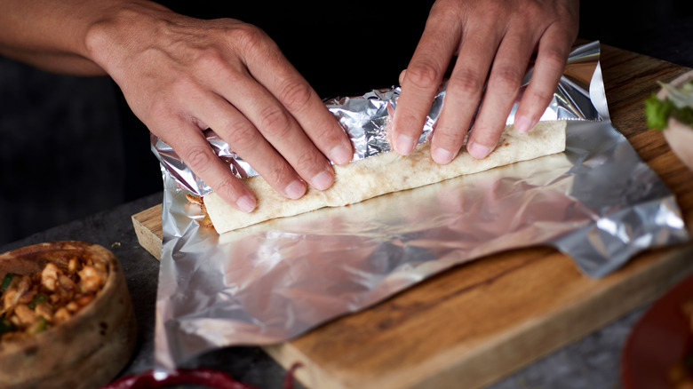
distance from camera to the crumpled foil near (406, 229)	54.0 cm
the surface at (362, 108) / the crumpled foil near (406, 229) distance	9.5 cm
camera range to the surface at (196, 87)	56.2 cm
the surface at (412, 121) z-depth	56.2 cm
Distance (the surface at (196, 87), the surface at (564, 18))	24.2 cm
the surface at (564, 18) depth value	59.8 cm
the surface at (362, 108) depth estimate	59.1 cm
